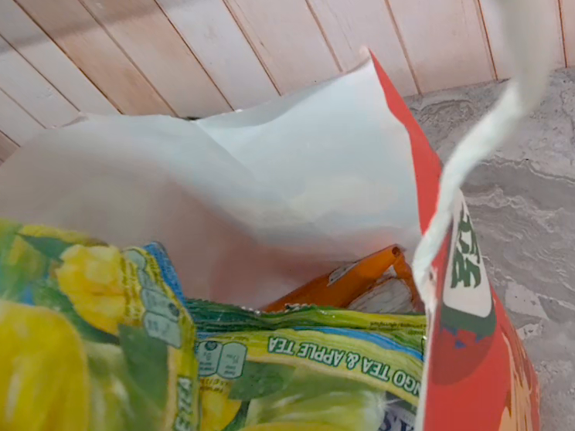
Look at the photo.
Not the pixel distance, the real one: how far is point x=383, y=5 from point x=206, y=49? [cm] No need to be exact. ~19 cm.
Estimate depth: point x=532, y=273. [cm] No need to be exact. ~35 cm.
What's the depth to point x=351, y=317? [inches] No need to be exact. ~8 in.
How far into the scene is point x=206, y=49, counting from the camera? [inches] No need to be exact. ~22 in.
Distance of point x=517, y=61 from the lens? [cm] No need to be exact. ~43 cm.
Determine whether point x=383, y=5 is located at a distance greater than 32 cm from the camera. Yep.
